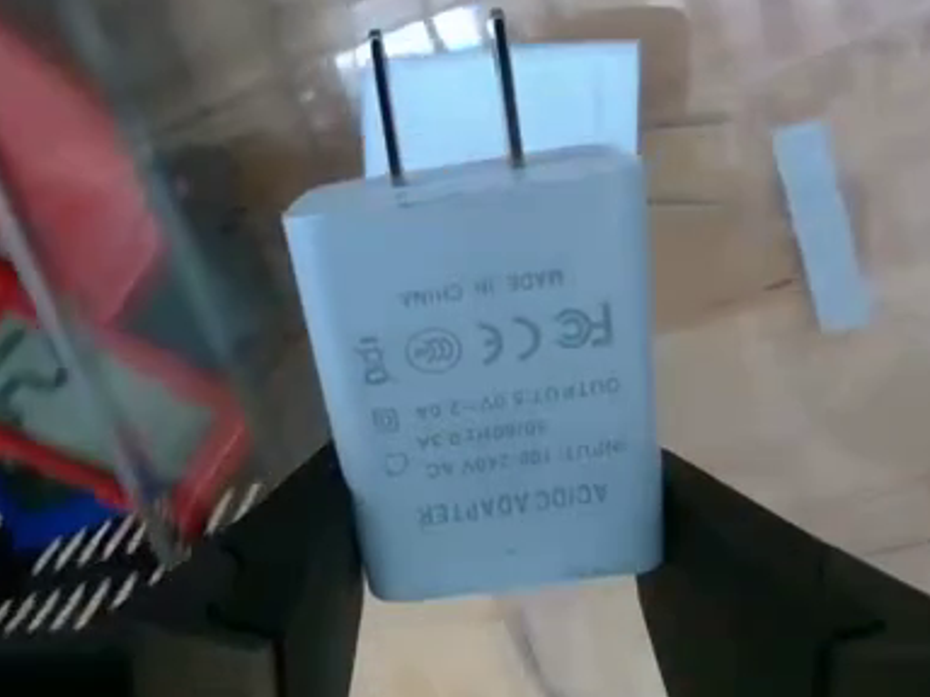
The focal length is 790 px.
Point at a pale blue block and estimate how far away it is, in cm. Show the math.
Pixel: (802, 141)
Edges: (797, 124), (849, 330)
Size in pixels = √((849 - 797)² + (330 - 124)²) = 212 px
True size ≈ 4.2 cm
Depth = focal length × true size / size in pixels = 790 × 4.2 / 212 = 15.7 cm
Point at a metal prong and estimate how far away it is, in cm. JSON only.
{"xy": [393, 158], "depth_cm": 9.1}
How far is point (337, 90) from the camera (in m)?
0.16
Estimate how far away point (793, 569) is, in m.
0.07
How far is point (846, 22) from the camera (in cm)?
13.9
